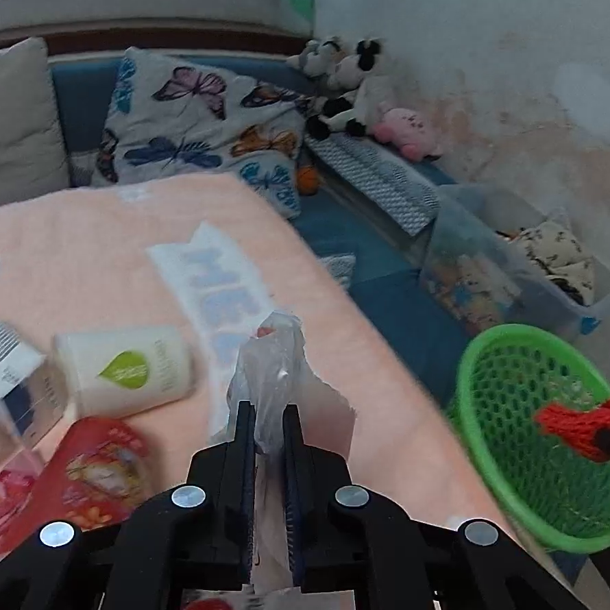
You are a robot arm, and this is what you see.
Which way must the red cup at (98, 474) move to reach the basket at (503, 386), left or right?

right

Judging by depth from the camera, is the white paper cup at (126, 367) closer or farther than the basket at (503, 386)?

closer

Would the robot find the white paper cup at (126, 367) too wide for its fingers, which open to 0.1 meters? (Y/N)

N

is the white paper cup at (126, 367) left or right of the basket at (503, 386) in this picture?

left

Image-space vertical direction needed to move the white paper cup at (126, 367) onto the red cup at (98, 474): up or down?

down

